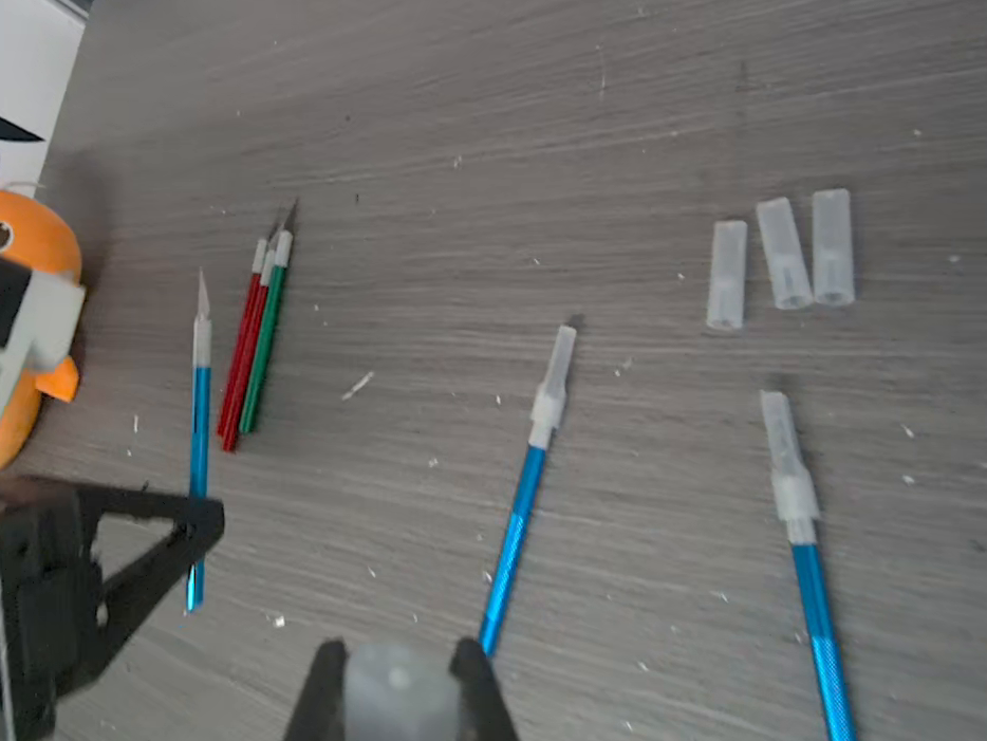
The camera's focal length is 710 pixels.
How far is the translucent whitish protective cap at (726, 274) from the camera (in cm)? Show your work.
Actual size ~ 4.5 cm
Opposite edges: (724, 330), (729, 220)
Apparent size = sqrt((729 - 724)**2 + (330 - 220)**2) = 110 px
Distance = focal length * actual size / apparent size = 710 * 4.5 / 110 = 29.0 cm
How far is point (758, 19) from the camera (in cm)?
31.9
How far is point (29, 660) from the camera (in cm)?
21.6
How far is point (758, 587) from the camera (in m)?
0.251
